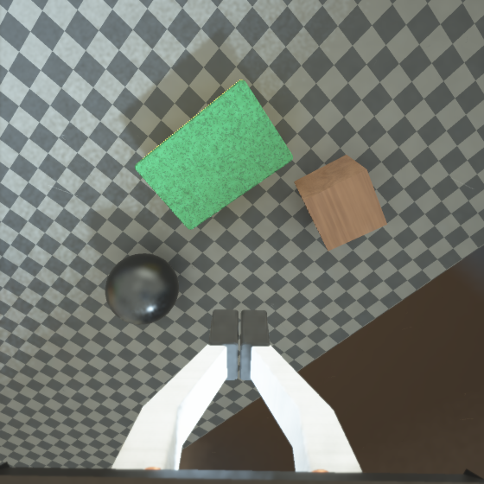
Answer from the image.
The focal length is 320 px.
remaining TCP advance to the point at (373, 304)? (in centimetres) ~18.4cm
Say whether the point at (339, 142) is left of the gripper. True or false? false
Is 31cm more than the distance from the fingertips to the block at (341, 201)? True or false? true
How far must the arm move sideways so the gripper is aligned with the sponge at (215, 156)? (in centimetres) left 2.0cm
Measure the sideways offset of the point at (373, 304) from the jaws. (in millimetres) right 147mm
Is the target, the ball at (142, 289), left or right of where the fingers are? left
